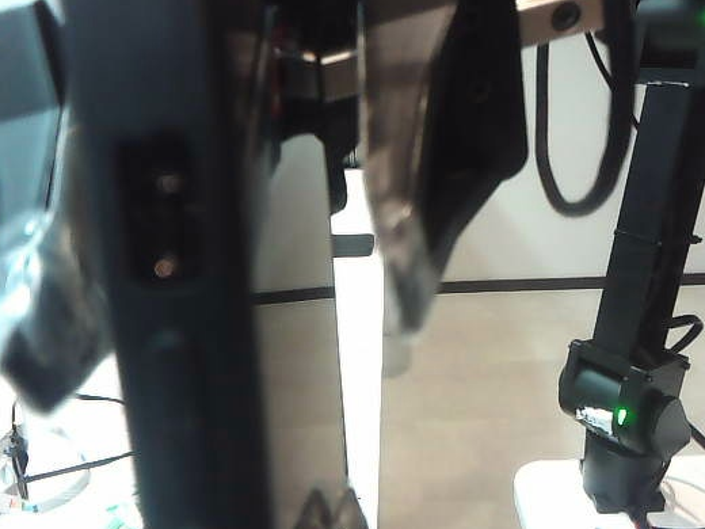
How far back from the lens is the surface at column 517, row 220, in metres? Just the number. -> 2.333
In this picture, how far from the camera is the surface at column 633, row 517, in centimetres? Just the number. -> 47.6
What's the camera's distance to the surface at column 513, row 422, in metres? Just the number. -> 1.724
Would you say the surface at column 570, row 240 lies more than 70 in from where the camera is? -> Yep
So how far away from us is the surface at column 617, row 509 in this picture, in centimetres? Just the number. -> 48.6
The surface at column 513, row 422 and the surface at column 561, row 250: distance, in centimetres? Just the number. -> 89.2
